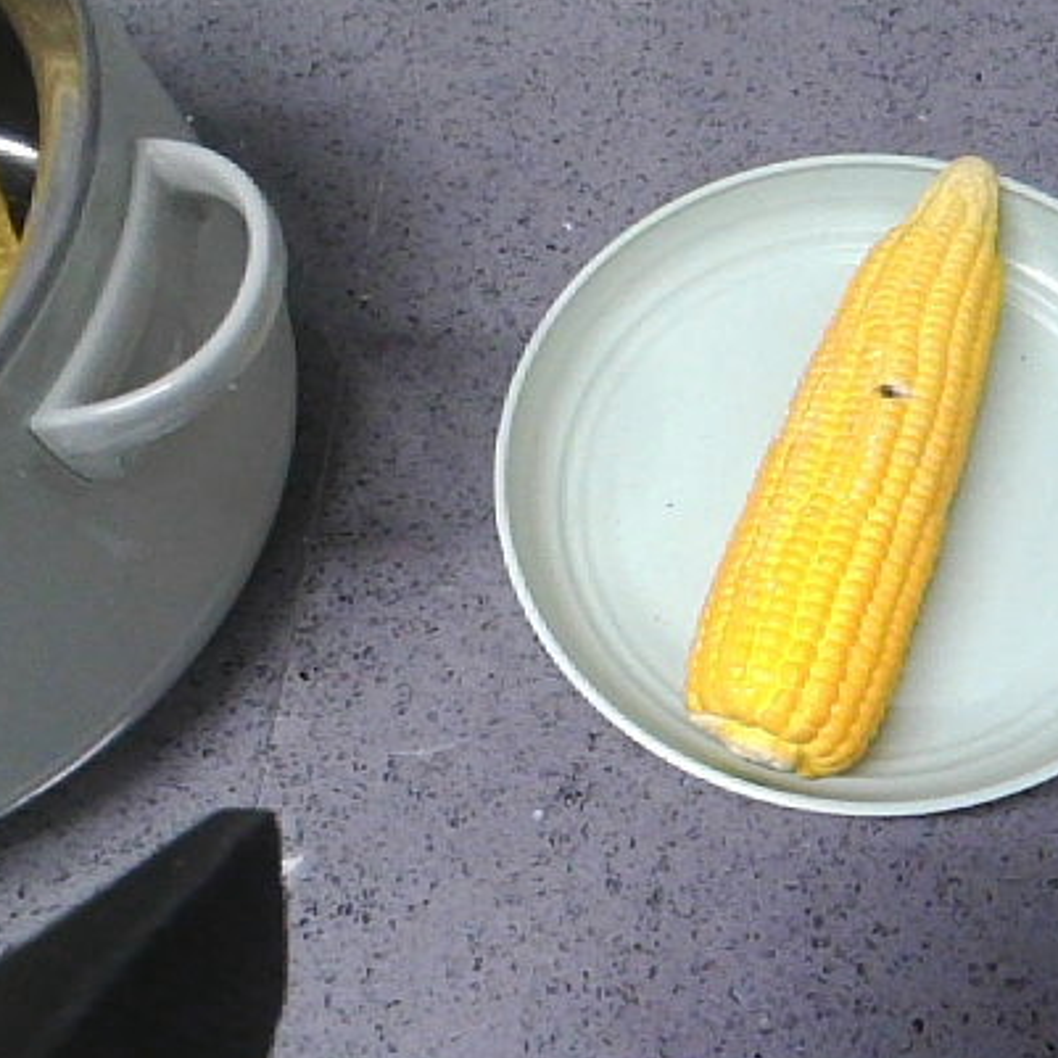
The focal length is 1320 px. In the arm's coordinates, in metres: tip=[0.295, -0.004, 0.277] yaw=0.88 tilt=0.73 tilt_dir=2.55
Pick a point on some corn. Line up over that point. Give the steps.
Corn: pixel (813, 605)
Where the gripper would land: (765, 1015)
Gap right in the picture ≈ 0.013 m
Gap up in the picture ≈ 0.089 m
Picture right, in the arm's axes = (cos(yaw), sin(yaw)) = (cos(0.88), sin(0.88)) = (0.637, 0.771)
Picture up, in the arm's axes = (-sin(yaw), cos(yaw)) = (-0.771, 0.637)
Move = gap right × picture right + gap up × picture up = 0.013 × (0.637, 0.771) + 0.089 × (-0.771, 0.637) = (-0.060, 0.067) m
New position = tip + move = (0.295, -0.004) + (-0.060, 0.067) = (0.235, 0.063) m
Distance to move = √((-0.060)² + 0.067²) = 0.090 m
Lined up before moving (within 0.02 m)? 0.090 ≥ 0.02, so no
